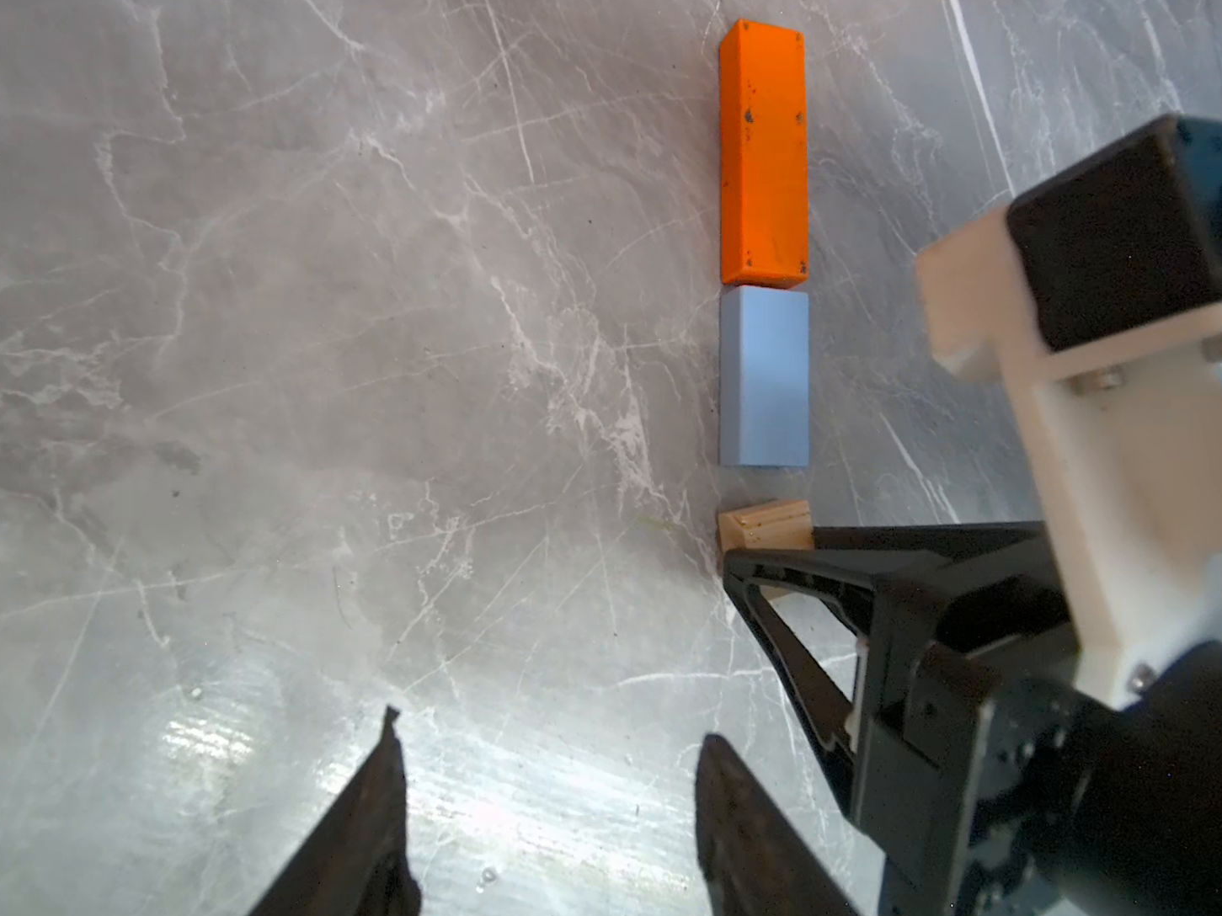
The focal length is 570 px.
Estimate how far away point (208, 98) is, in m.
0.17
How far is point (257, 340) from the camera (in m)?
0.17
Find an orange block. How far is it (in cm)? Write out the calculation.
Pixel: (761, 125)
Opposite edges: (762, 23), (765, 285)
Span in the image = sqrt((765 - 762)^2 + (285 - 23)^2) = 262 px
True span ≈ 9.1 cm
Distance from the camera = focal length * true span / span in the image = 570 * 9.1 / 262 = 19.8 cm
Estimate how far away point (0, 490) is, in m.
0.15
